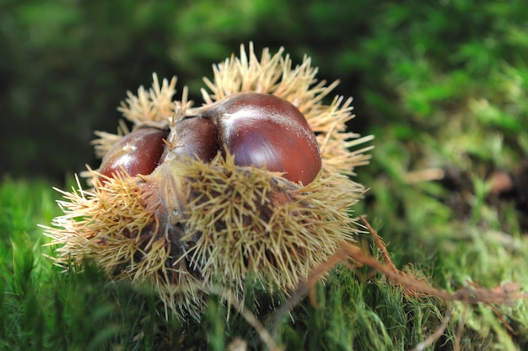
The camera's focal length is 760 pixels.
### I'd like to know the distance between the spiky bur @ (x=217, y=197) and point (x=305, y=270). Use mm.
27 millimeters.

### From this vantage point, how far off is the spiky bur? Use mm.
173 millimeters.

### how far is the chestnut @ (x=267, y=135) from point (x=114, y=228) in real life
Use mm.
42 millimeters.

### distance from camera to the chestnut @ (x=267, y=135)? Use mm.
180 millimeters.

